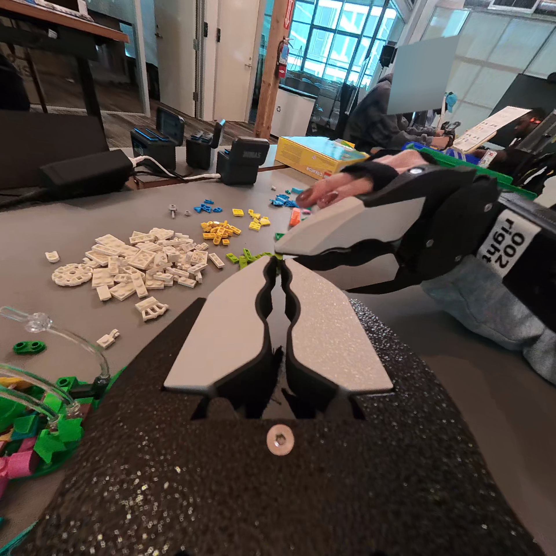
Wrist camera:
- distance camera to the spot at pixel (x=395, y=235) (metres): 0.148
- est. distance the spot at pixel (x=554, y=4) to the spot at pixel (x=59, y=490) (metres): 7.011
- depth reading for the spot at pixel (x=2, y=118) (metres): 0.301
- farther object (the spot at pixel (x=554, y=4) | the spot at pixel (x=309, y=307)): spot at pixel (x=554, y=4)
